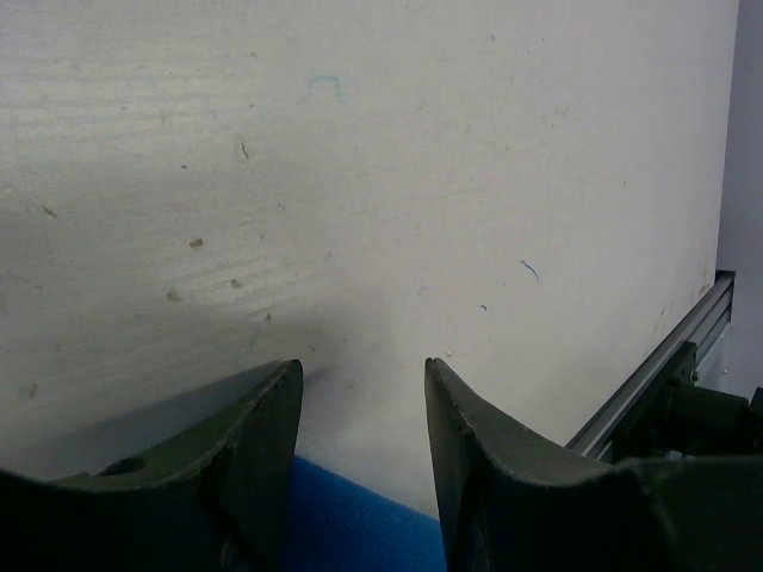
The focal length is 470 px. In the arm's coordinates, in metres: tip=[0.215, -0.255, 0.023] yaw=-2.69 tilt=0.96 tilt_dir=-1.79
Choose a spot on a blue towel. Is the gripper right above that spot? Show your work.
Blue towel: pixel (342, 527)
Going straight down, the gripper lands at: (330, 354)
Gap right in the image ≈ -0.017 m (measured in the arm's xy plane; from this camera angle, the point appears right of the landing spot)
Gap up in the image ≈ -0.044 m
Image right, in the arm's axes = (cos(yaw), sin(yaw)) = (cos(-2.69), sin(-2.69)) = (-0.900, -0.436)
Image up, in the arm's axes = (-sin(yaw), cos(yaw)) = (0.436, -0.900)
Move = gap right · image right + gap up · image up = -0.017 · (-0.900, -0.436) + (-0.044) · (0.436, -0.900) = (-0.004, 0.047) m
Goal = tip + move = (0.215, -0.255) + (-0.004, 0.047) = (0.211, -0.208) m
Length of the move = √((-0.004)² + 0.047²) = 0.047 m
Lined up (within 0.02 m)? 0.047 ≥ 0.02, so no
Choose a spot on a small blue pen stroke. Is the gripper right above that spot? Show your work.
Small blue pen stroke: pixel (318, 78)
Going straight down, the gripper lands at: (330, 354)
Gap right in the image ≈ -0.004 m
Gap up in the image ≈ 0.090 m
Image right, in the arm's axes = (cos(yaw), sin(yaw)) = (cos(-2.69), sin(-2.69)) = (-0.900, -0.436)
Image up, in the arm's axes = (-sin(yaw), cos(yaw)) = (0.436, -0.900)
Move = gap right · image right + gap up · image up = -0.004 · (-0.900, -0.436) + 0.090 · (0.436, -0.900) = (0.043, -0.079) m
Goal = tip + move = (0.215, -0.255) + (0.043, -0.079) = (0.258, -0.334) m
Length of the move = √(0.043² + (-0.079)²) = 0.090 m
Lined up (within 0.02 m)? 0.090 ≥ 0.02, so no
